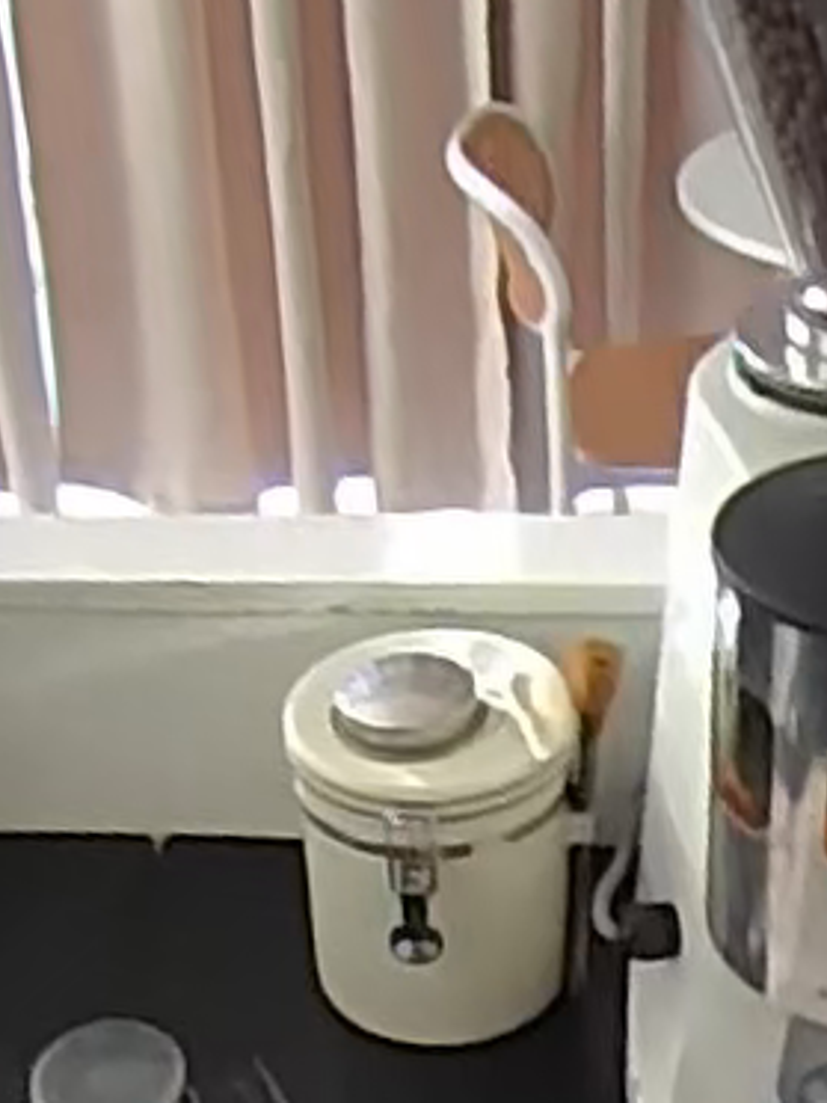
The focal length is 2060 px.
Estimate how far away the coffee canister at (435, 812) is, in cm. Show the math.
Edge pixels: (435, 627), (435, 1046)
Actual size ≈ 18.5 cm
Apparent size = 1046 - 627 = 419 px
Depth = focal length · actual size / apparent size = 2060 · 18.5 / 419 = 91.0 cm
